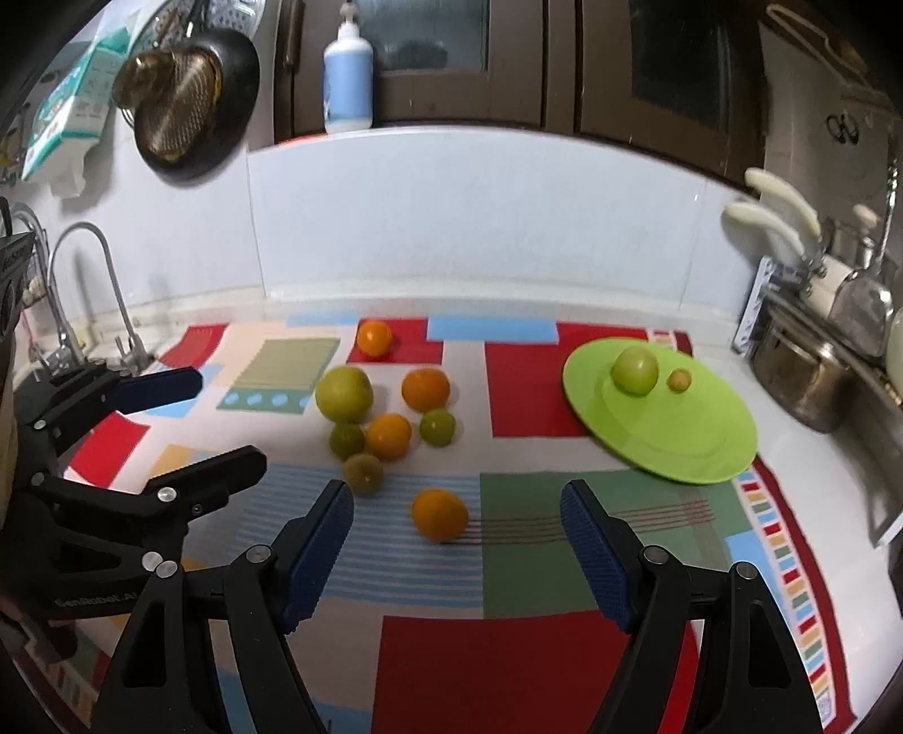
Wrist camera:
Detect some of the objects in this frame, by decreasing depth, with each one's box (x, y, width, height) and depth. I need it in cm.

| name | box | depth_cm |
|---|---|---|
| orange fruit | [356, 320, 37, 39] | 35.6 |
| green apple | [611, 345, 48, 51] | 30.7 |
| orange fruit | [401, 368, 49, 45] | 28.9 |
| green plate | [563, 338, 194, 146] | 27.5 |
| green apple | [314, 365, 60, 58] | 26.5 |
| small green fruit | [419, 408, 37, 39] | 26.2 |
| orange fruit | [366, 413, 46, 48] | 24.7 |
| small green fruit | [329, 423, 36, 38] | 24.7 |
| orange fruit | [411, 488, 58, 55] | 19.4 |

